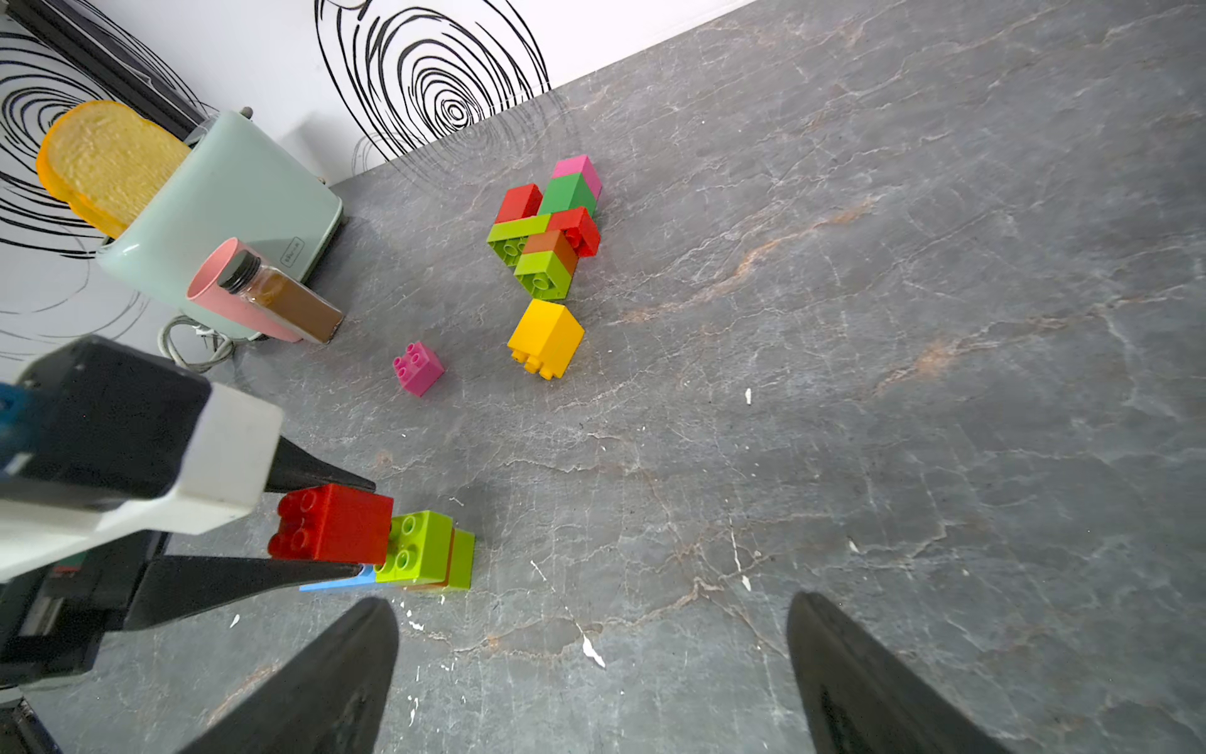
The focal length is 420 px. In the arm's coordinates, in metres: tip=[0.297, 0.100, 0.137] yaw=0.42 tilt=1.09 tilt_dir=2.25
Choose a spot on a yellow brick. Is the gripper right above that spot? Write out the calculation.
Yellow brick: at (546, 338)
Going straight down, the gripper lands at: (717, 641)
Gap right in the image ≈ -0.081 m
Gap up in the image ≈ 0.162 m
Image right, in the arm's axes = (cos(yaw), sin(yaw)) = (cos(0.42), sin(0.42)) = (0.913, 0.408)
Image up, in the arm's axes = (-sin(yaw), cos(yaw)) = (-0.408, 0.913)
Move = gap right * image right + gap up * image up = -0.081 * (0.913, 0.408) + 0.162 * (-0.408, 0.913) = (-0.140, 0.115) m
Goal = tip + move = (0.297, 0.100) + (-0.140, 0.115) = (0.157, 0.215) m
Length of the move = sqrt((-0.140)^2 + 0.115^2) = 0.181 m
Lined up (within 0.02 m)? 0.181 >= 0.02, so no
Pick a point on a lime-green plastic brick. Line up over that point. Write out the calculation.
Lime-green plastic brick: at (421, 532)
Going straight down, the gripper lands at: (717, 641)
Gap right in the image ≈ -0.137 m
Gap up in the image ≈ 0.046 m
Image right, in the arm's axes = (cos(yaw), sin(yaw)) = (cos(0.42), sin(0.42)) = (0.913, 0.408)
Image up, in the arm's axes = (-sin(yaw), cos(yaw)) = (-0.408, 0.913)
Move = gap right * image right + gap up * image up = -0.137 * (0.913, 0.408) + 0.046 * (-0.408, 0.913) = (-0.144, -0.014) m
Goal = tip + move = (0.297, 0.100) + (-0.144, -0.014) = (0.153, 0.086) m
Length of the move = sqrt((-0.144)^2 + (-0.014)^2) = 0.145 m
Lined up before moving (within 0.02 m)? 0.145 >= 0.02, so no
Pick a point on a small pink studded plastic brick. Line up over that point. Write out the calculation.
Small pink studded plastic brick: at (416, 367)
Going straight down, the gripper lands at: (717, 641)
Gap right in the image ≈ -0.219 m
Gap up in the image ≈ 0.187 m
Image right, in the arm's axes = (cos(yaw), sin(yaw)) = (cos(0.42), sin(0.42)) = (0.913, 0.408)
Image up, in the arm's axes = (-sin(yaw), cos(yaw)) = (-0.408, 0.913)
Move = gap right * image right + gap up * image up = -0.219 * (0.913, 0.408) + 0.187 * (-0.408, 0.913) = (-0.276, 0.081) m
Goal = tip + move = (0.297, 0.100) + (-0.276, 0.081) = (0.021, 0.181) m
Length of the move = sqrt((-0.276)^2 + 0.081^2) = 0.288 m
Lined up before moving (within 0.02 m)? 0.288 >= 0.02, so no
